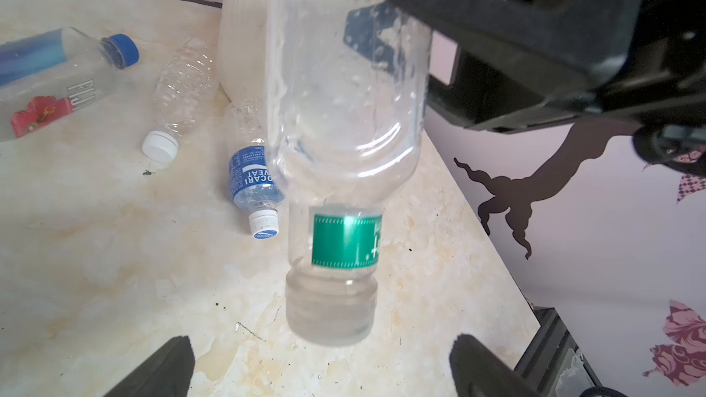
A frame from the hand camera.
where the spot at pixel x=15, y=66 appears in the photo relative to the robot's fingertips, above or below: Above.
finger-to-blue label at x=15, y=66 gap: 35.2 cm.
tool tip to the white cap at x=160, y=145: 27.6 cm.
